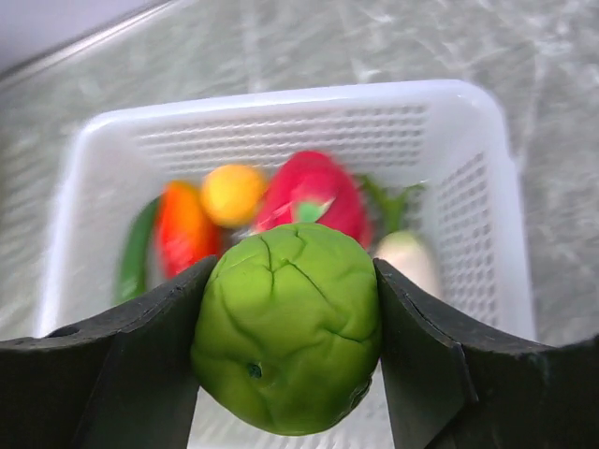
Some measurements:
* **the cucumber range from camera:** 0.333 meters.
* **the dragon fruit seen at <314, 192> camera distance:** 0.275 meters.
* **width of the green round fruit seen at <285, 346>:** 0.059 meters.
